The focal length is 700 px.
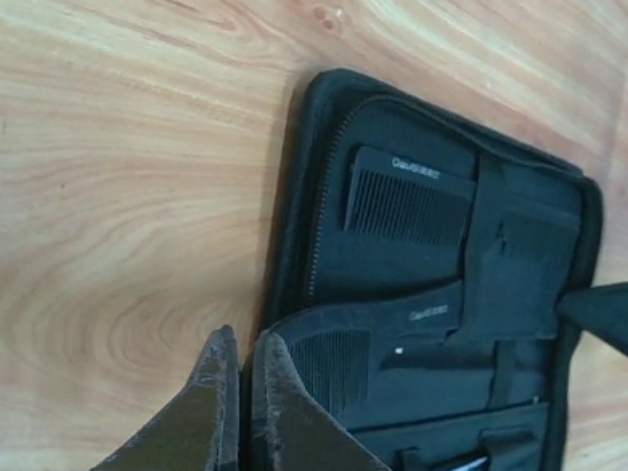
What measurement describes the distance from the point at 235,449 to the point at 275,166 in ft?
0.457

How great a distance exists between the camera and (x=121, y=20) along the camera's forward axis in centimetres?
17.4

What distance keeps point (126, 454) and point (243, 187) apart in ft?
0.437

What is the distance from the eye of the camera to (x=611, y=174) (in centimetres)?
41.5

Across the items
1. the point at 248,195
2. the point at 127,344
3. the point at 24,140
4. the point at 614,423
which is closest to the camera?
the point at 24,140

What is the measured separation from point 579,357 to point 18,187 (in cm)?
34.8

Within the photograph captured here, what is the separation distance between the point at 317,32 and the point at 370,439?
0.146 meters

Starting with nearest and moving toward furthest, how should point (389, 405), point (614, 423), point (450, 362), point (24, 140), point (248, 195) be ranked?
point (24, 140), point (248, 195), point (389, 405), point (450, 362), point (614, 423)

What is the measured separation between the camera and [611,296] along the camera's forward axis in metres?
0.346

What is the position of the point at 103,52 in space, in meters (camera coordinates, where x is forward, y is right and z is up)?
(0.171, -0.053, 0.046)

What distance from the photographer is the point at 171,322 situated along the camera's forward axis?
195mm

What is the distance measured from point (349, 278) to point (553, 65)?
0.582ft

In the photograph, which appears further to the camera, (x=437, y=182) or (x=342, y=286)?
(x=437, y=182)

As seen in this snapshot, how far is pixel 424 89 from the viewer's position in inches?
10.71

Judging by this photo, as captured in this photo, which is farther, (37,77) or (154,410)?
(154,410)

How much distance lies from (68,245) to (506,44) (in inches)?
8.69

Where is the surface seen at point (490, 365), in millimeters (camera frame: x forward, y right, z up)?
(322, 80, -60)

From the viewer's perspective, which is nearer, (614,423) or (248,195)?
(248,195)

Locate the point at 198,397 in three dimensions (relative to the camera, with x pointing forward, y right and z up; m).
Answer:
(0.102, -0.017, -0.024)

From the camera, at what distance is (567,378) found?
374 mm

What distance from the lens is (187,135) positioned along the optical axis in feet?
0.631

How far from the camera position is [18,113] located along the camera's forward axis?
0.156 metres

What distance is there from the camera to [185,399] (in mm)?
102
